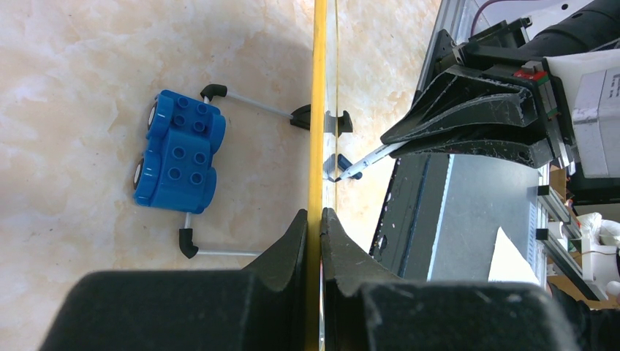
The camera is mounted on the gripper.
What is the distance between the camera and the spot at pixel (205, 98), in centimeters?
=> About 28.8 cm.
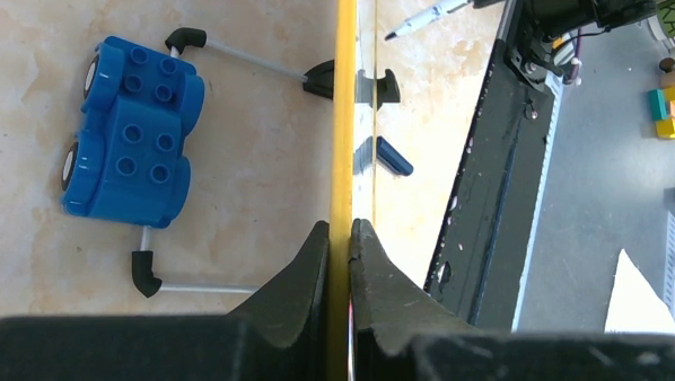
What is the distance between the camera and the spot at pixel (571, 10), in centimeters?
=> About 52.3 cm.
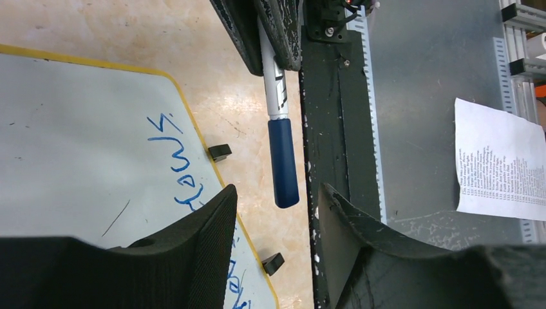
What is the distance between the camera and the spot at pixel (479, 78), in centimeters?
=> About 56.0 cm.
